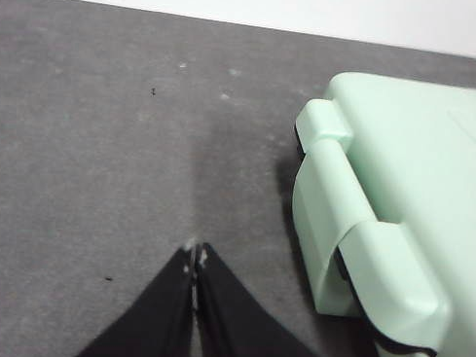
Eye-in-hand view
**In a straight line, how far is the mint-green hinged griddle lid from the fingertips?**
14.2 cm

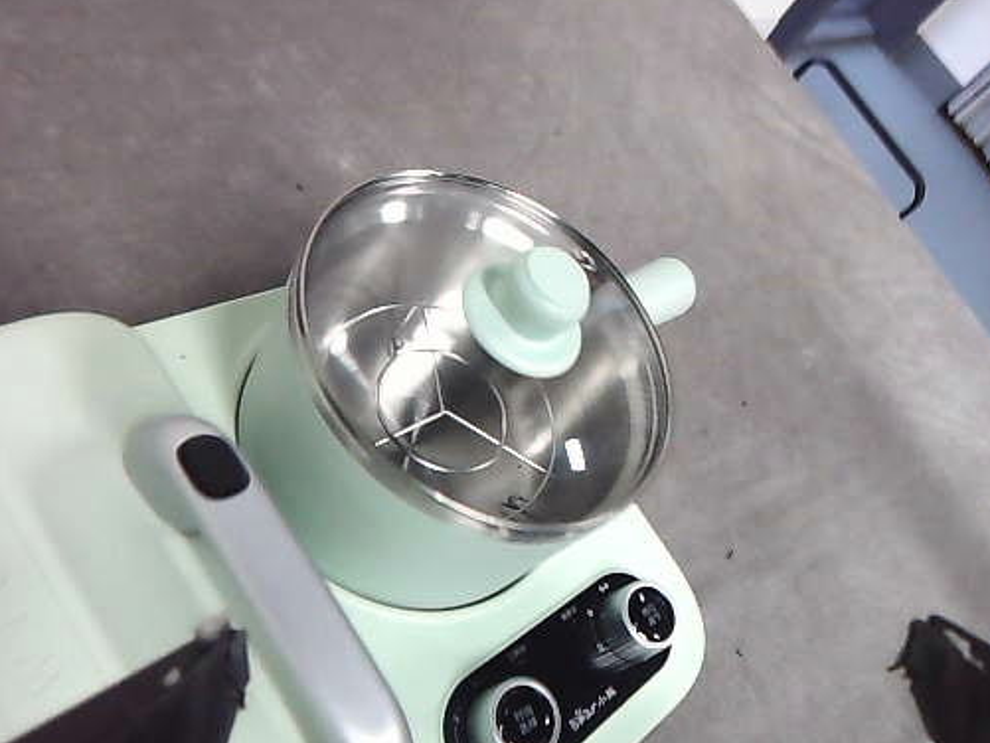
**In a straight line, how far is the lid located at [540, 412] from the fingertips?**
25.4 cm

